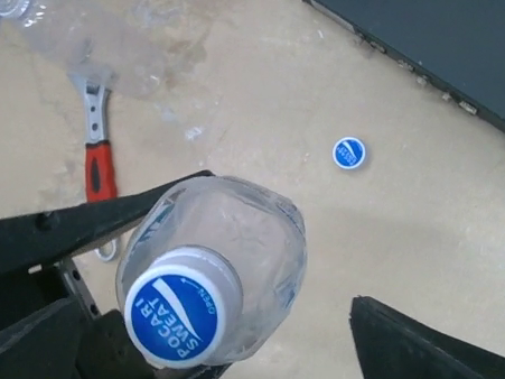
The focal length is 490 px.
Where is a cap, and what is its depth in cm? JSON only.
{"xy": [184, 297], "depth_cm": 12.8}
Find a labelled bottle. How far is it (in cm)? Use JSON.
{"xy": [209, 273], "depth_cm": 13.1}
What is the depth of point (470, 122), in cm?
41.3
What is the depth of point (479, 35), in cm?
37.5
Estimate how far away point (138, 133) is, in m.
0.543
